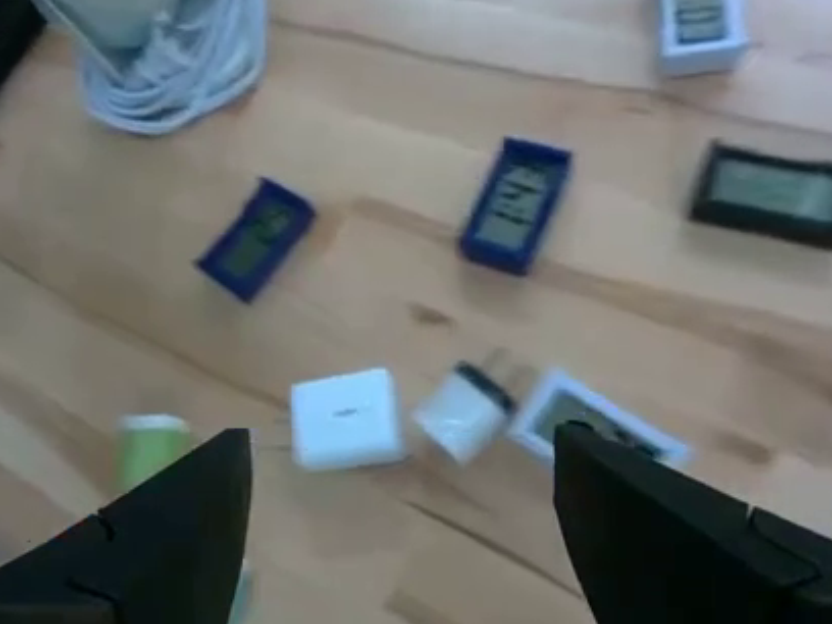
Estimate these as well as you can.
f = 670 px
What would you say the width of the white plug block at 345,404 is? About 47 mm.
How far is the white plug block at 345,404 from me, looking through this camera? About 290 mm.
